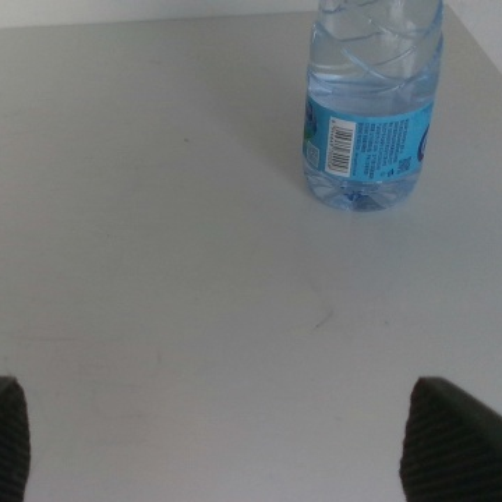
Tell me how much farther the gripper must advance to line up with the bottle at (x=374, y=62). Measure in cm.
~21.3 cm
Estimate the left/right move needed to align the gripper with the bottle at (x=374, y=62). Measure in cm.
Right: 8.4 cm
